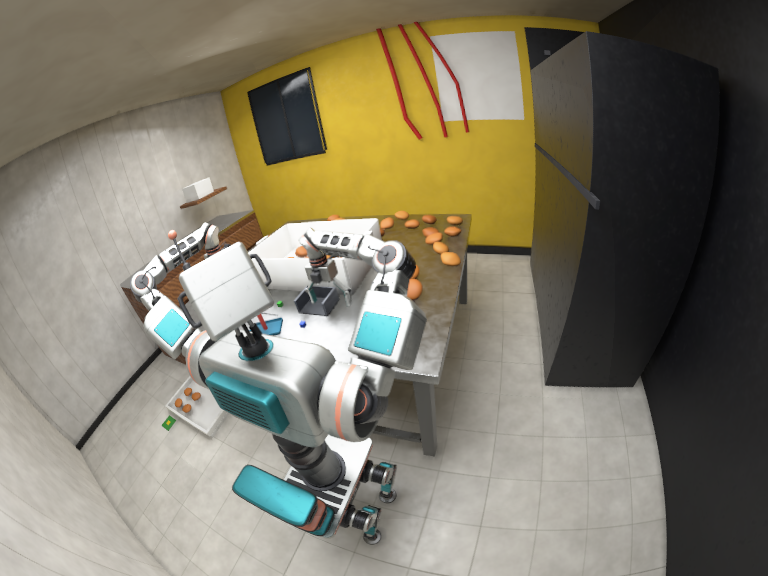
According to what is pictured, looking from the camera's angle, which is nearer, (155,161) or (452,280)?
(452,280)

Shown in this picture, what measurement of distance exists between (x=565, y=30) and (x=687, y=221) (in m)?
2.296

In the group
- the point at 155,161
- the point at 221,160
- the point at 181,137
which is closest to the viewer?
the point at 155,161

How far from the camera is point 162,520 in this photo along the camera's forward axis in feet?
3.774

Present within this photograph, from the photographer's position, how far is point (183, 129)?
2720 millimetres

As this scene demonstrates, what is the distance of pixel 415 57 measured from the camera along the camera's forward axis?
230.2cm

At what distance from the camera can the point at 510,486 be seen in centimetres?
126.1

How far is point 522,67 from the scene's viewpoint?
2065 millimetres

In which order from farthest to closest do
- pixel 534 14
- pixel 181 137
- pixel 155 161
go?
pixel 181 137 > pixel 155 161 > pixel 534 14

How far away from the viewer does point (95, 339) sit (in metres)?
1.943

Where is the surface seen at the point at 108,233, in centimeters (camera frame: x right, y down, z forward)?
(-284.1, -56.2, 205.8)

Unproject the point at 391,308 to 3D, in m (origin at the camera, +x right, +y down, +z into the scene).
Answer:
(0.017, 0.047, 0.670)

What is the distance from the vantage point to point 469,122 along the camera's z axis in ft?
8.501

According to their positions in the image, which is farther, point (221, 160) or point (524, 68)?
point (221, 160)

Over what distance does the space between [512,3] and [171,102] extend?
380.8 centimetres

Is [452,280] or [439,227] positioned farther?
[439,227]

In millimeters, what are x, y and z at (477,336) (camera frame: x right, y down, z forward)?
(759, 394, 2290)

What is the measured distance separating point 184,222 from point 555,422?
4.202 m

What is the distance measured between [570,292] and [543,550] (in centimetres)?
139.1

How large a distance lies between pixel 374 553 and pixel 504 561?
2.170ft

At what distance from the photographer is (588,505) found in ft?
3.315

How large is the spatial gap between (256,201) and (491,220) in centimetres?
331.3

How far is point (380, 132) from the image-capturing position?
294.5cm
